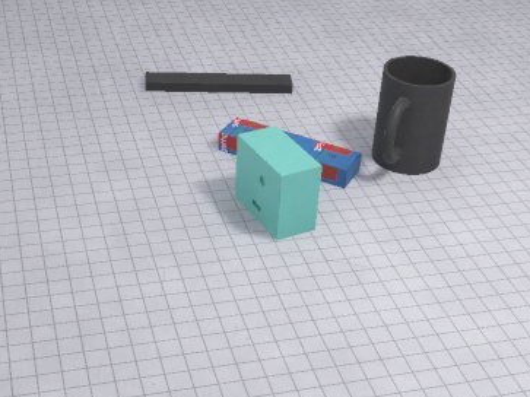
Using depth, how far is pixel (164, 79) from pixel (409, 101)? 28.8 centimeters
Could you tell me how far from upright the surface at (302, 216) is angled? 0°
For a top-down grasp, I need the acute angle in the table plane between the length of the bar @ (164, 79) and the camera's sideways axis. 4°
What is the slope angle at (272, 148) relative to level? 0°
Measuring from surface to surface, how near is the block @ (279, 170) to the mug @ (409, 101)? 8.8 centimeters
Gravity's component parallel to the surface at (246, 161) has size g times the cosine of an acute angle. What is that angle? 0°
